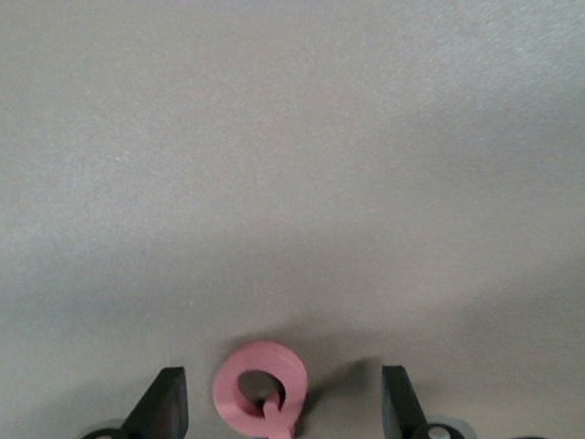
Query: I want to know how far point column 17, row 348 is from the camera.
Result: 7.3 in
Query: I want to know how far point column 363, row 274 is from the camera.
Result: 6.6 in
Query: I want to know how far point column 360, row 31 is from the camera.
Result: 6.2 in
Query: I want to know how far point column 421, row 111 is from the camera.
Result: 6.2 in
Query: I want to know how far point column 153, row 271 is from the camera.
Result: 6.9 in
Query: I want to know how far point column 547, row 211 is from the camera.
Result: 6.2 in
